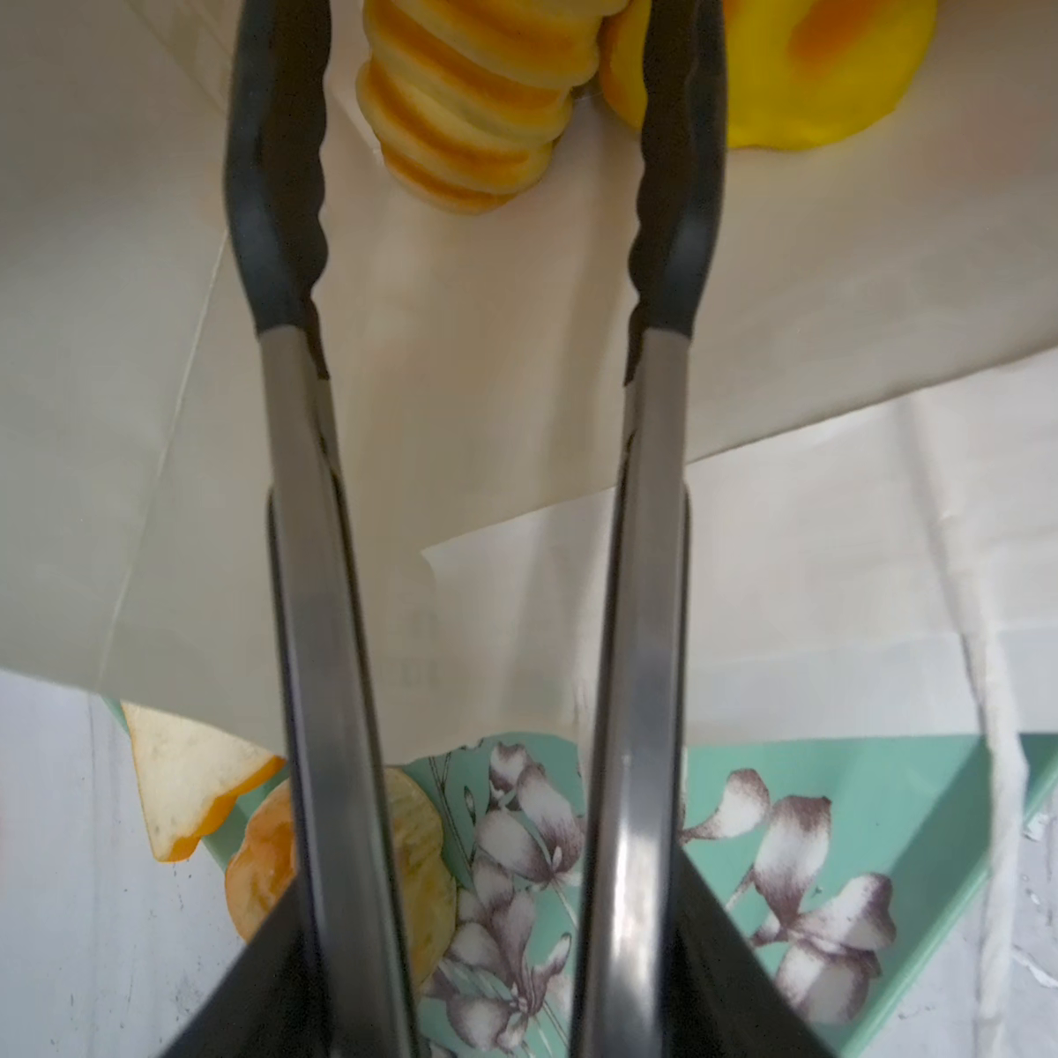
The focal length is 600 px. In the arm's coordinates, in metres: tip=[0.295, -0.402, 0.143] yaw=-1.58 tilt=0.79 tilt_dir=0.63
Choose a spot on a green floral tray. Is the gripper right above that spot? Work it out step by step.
Green floral tray: at (835, 835)
Spot straight below the gripper: (494, 865)
Error right in the picture ≈ 0.042 m
Error up in the picture ≈ -0.023 m (as if seen from straight overhead; perspective puts the point's pixel above the landing spot)
Picture right, in the arm's axes = (cos(yaw), sin(yaw)) = (cos(-1.58), sin(-1.58)) = (-0.009, -1.000)
Picture up, in the arm's axes = (-sin(yaw), cos(yaw)) = (1.000, -0.009)
Move = error right · picture right + error up · picture up = 0.042 · (-0.009, -1.000) + (-0.023) · (1.000, -0.009) = (-0.023, -0.042) m
New position = tip + move = (0.295, -0.402) + (-0.023, -0.042) = (0.272, -0.444) m
Length of the move = √((-0.023)² + (-0.042)²) = 0.048 m
Lined up (within 0.02 m)? 0.048 ≥ 0.02, so no
